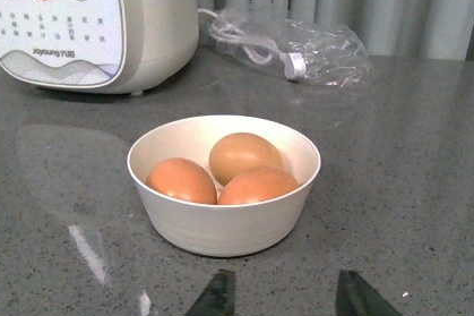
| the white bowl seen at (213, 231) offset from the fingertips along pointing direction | 12 cm |
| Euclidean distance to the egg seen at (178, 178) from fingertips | 17 cm |
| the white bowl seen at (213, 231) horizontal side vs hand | left |
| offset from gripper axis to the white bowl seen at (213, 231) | left 2 cm / down 8 cm |
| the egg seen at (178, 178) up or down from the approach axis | down |
